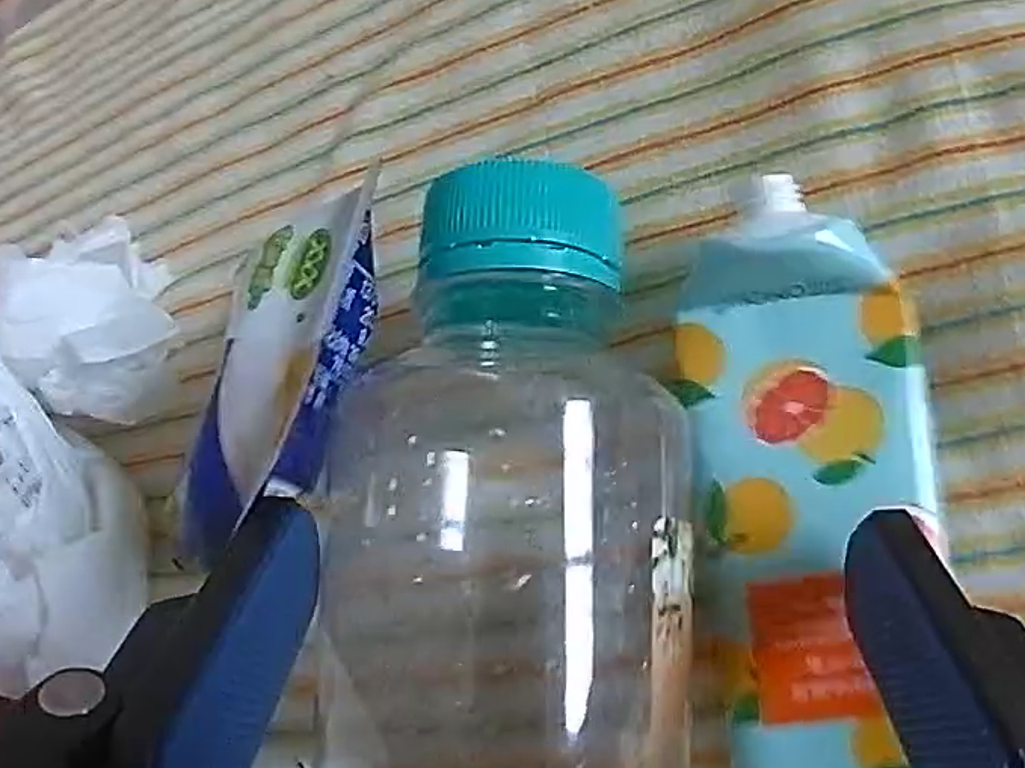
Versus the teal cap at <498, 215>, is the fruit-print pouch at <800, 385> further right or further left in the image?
right
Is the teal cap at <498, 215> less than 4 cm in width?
yes
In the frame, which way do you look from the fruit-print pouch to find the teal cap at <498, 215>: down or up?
up
